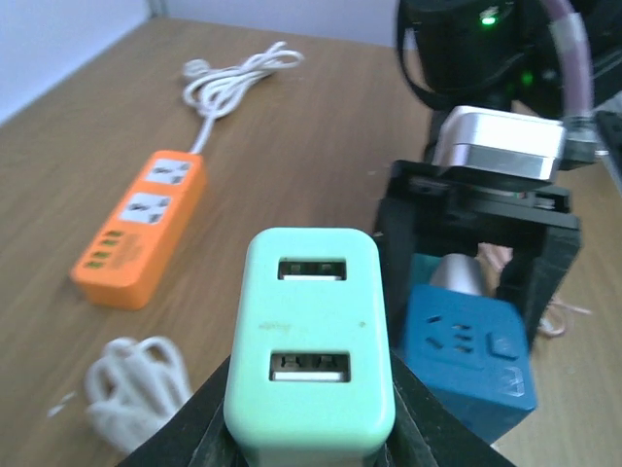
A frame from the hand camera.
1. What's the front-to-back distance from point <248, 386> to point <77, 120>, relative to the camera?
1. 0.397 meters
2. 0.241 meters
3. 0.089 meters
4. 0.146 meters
1
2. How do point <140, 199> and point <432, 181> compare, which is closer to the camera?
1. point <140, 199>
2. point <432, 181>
2
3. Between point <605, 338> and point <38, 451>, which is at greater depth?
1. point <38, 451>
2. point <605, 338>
2
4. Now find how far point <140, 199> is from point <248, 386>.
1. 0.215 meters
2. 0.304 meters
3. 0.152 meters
2
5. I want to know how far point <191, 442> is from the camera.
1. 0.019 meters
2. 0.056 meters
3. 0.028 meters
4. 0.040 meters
2
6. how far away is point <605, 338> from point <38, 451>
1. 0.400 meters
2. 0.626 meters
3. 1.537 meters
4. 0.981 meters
1
